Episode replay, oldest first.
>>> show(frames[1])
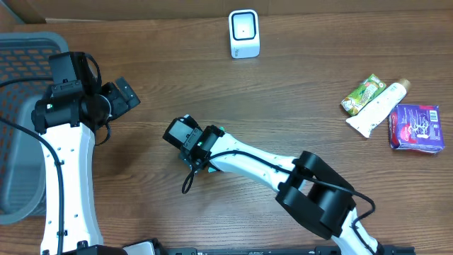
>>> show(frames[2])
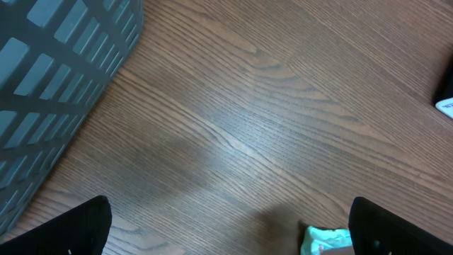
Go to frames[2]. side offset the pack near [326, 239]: right 0.141 meters
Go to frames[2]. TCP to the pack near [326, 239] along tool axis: 0.152 meters
